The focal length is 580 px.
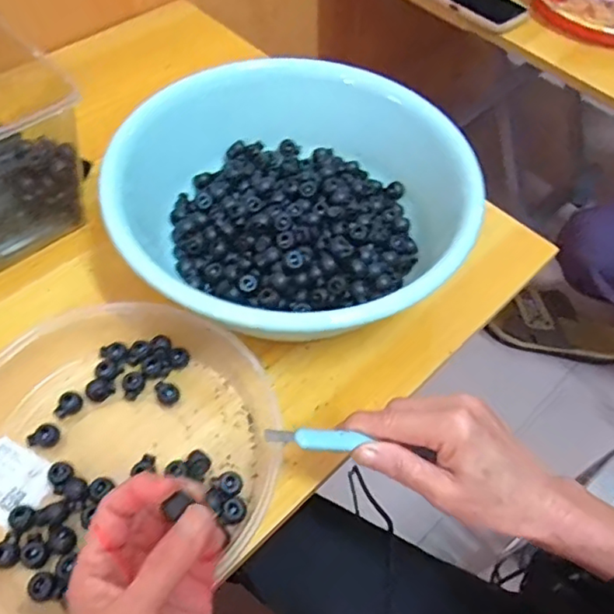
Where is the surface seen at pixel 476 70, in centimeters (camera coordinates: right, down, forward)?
(43.3, -60.7, 149.3)

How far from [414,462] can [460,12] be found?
66.7 centimetres

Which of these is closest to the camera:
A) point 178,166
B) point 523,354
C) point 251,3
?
point 178,166

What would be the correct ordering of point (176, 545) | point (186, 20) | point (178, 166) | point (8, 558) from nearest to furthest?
point (176, 545), point (8, 558), point (178, 166), point (186, 20)

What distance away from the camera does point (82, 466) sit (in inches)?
16.61

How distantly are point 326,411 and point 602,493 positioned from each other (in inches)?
14.28

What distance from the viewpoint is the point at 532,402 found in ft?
3.407

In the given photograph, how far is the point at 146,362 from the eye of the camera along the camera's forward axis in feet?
1.514

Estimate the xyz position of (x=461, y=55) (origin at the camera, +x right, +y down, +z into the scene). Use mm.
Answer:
(394, -643, 1489)

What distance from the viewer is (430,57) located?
155.4 cm

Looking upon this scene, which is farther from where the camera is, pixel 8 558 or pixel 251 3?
pixel 251 3

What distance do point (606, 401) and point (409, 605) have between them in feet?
2.368

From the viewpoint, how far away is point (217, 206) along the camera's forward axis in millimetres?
539

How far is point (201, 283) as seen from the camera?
499mm

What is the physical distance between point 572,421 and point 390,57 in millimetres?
1108

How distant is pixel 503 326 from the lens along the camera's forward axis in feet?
3.547

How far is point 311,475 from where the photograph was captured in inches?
16.63

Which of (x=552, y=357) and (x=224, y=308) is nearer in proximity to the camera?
(x=224, y=308)

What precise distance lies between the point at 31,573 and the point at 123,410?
123 millimetres

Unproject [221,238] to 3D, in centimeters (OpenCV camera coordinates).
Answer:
(-7.5, -6.1, 51.5)

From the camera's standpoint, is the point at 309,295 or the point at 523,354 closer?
the point at 309,295

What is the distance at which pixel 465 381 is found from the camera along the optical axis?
3.366ft

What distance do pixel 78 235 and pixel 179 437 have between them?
0.225m
